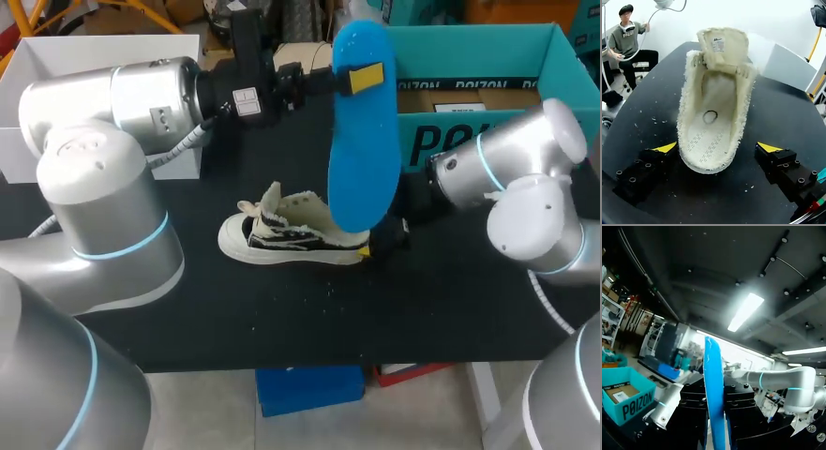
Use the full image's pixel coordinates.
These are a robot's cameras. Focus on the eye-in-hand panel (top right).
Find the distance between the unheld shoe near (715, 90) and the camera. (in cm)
The depth is 21.4 centimeters.
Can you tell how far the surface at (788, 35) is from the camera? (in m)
About 0.911 meters from the camera.
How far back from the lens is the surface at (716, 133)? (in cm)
Somewhere near 15.1 centimeters.
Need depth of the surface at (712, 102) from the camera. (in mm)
It's 193 millimeters away.
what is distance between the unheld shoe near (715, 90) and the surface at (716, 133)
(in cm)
My estimate is 9.9 centimeters.
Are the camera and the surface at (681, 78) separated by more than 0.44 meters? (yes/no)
no
